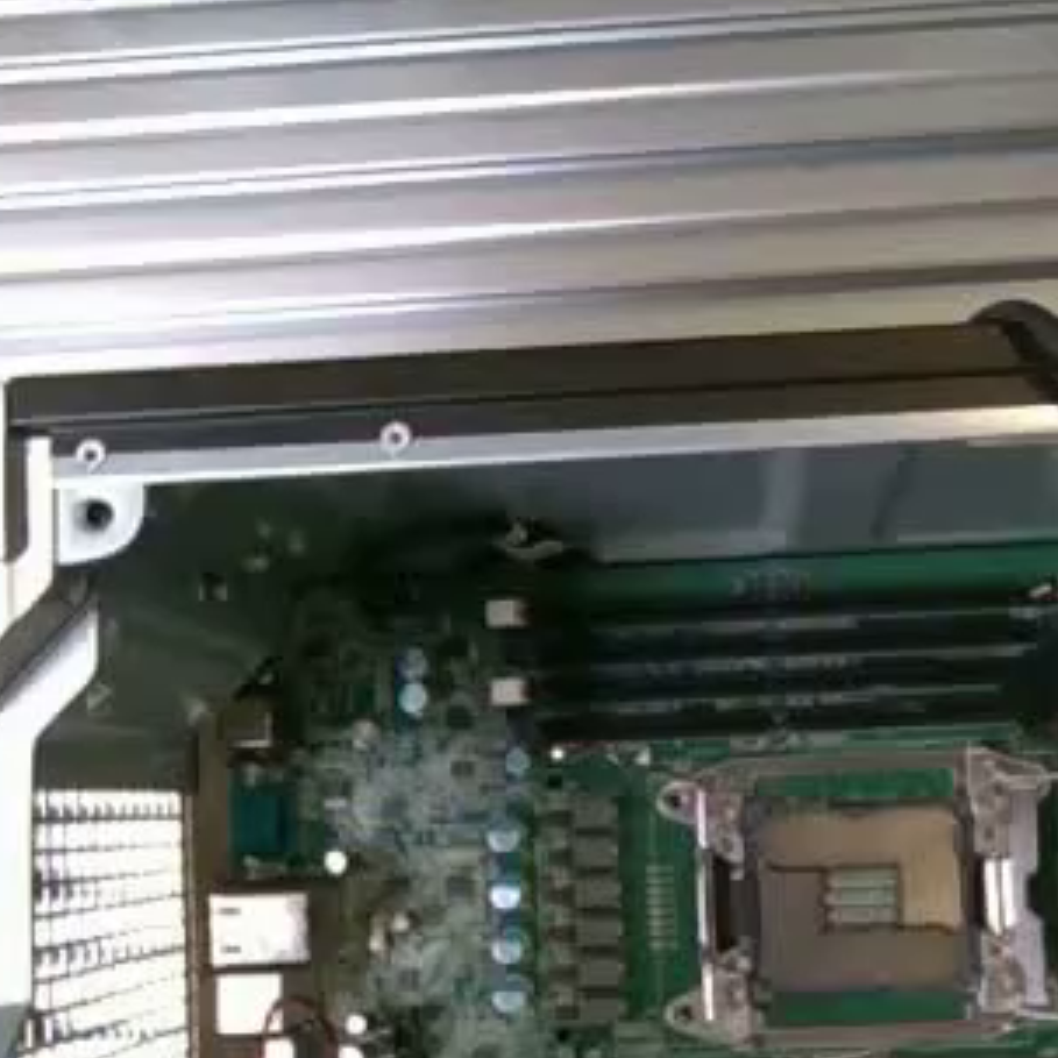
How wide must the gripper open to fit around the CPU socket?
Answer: About 85 mm.
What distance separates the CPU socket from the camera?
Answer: About 359 mm.
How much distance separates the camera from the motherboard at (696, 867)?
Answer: About 362 mm.
